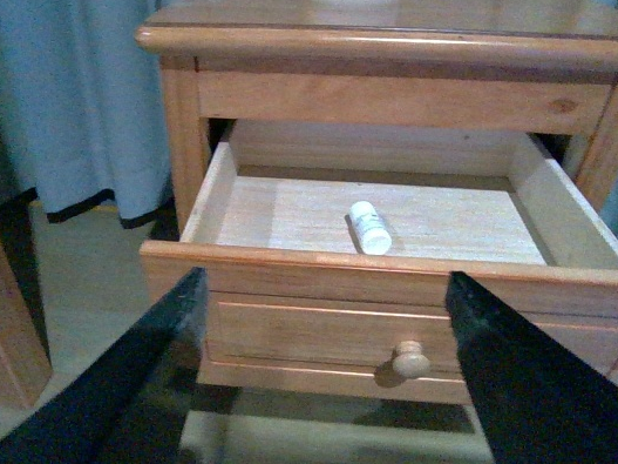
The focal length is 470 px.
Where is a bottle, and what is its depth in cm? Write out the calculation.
Location: (373, 237)
Endpoints: (356, 234), (382, 222)
Span in pixels = √((382 − 356)² + (234 − 222)²) = 29 px
Physical span ≈ 2.6 cm
Depth = focal length × physical span / span in pixels = 470 × 2.6 / 29 = 42.1 cm
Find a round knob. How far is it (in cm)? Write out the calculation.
Location: (409, 363)
Endpoints: (411, 341), (411, 378)
Span in pixels = 378 − 341 = 37 px
Physical span ≈ 2.5 cm
Depth = focal length × physical span / span in pixels = 470 × 2.5 / 37 = 31.8 cm
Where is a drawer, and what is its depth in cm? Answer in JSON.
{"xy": [311, 314], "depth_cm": 31.5}
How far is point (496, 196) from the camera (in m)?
0.521
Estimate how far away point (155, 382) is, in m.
0.069
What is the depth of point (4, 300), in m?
0.528
